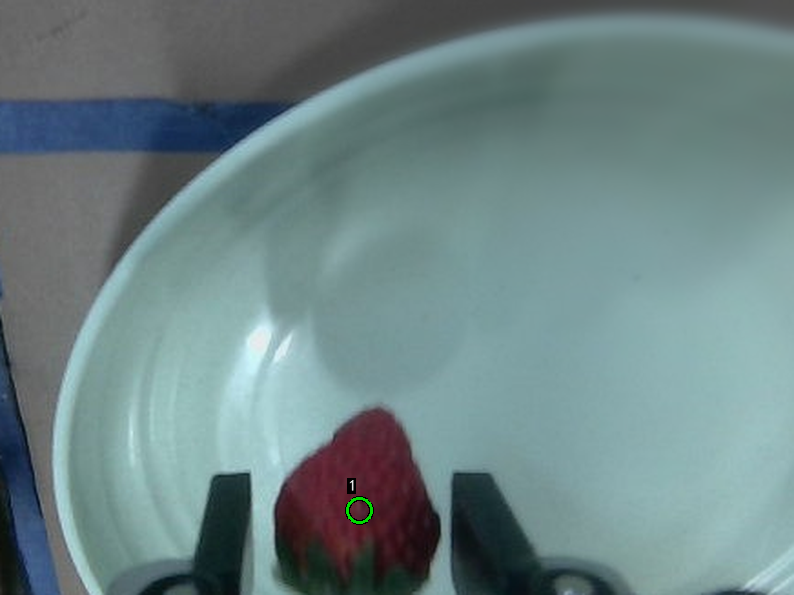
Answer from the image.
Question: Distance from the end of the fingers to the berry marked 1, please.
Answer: ~0.7 inches

